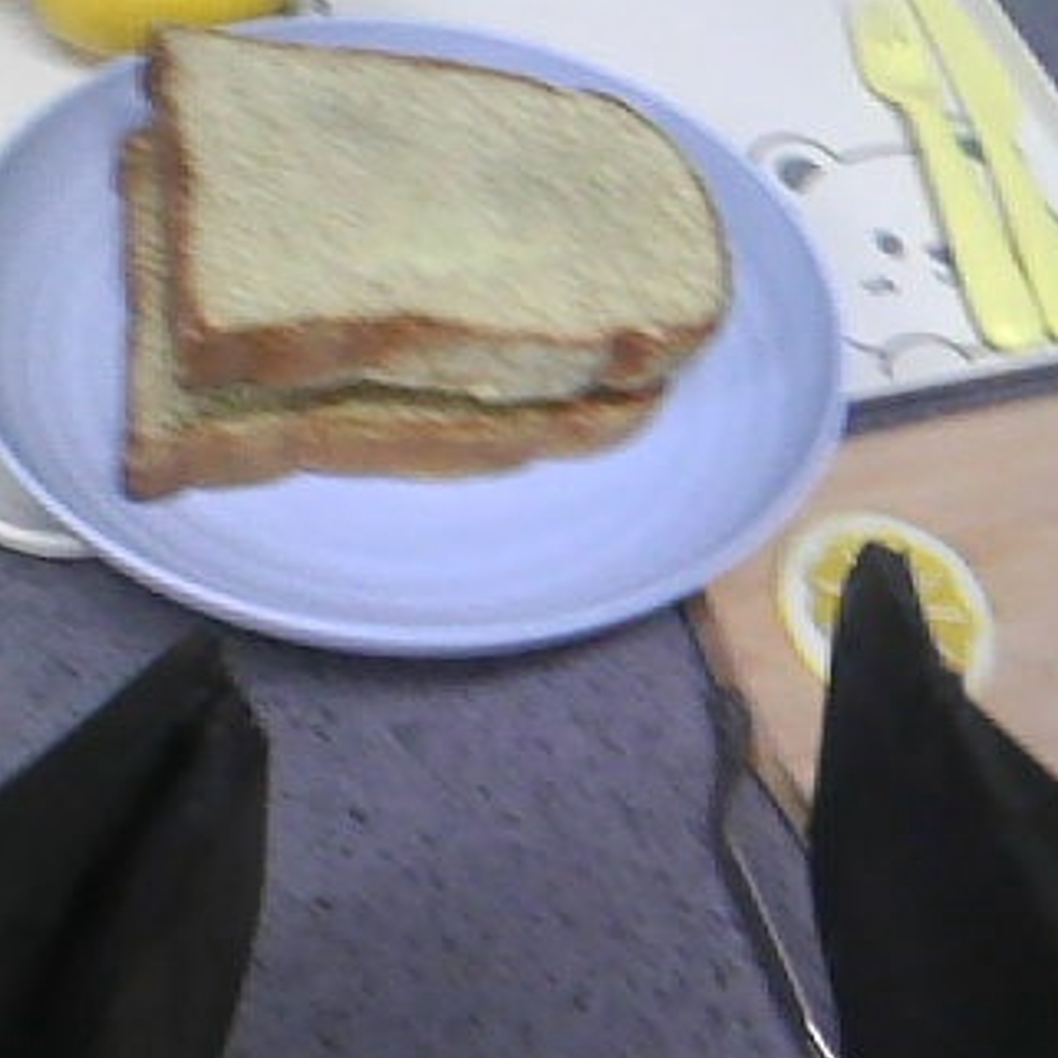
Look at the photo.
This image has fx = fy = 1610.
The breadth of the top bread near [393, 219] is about 13.9 centimeters.
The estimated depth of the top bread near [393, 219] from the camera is 37.9 centimeters.
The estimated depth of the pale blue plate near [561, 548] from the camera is 38.6 centimeters.
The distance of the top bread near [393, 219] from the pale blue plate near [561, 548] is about 8.8 centimeters.
